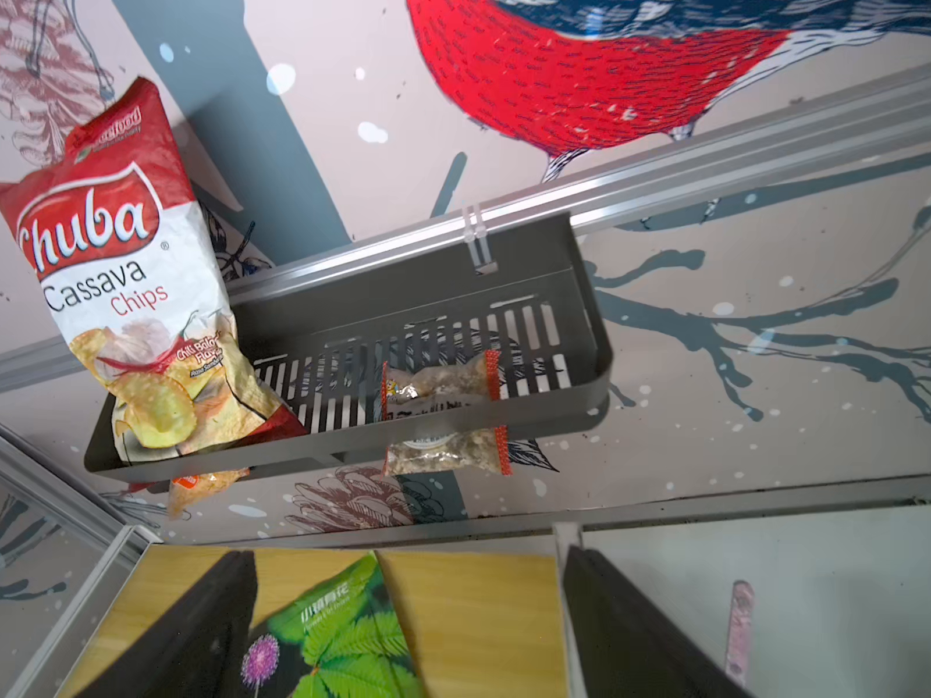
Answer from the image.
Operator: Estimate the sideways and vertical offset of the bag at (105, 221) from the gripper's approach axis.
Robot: Move the gripper 0.211 m left and 0.039 m up.
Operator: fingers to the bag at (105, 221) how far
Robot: Around 0.301 m to the bag at (105, 221).
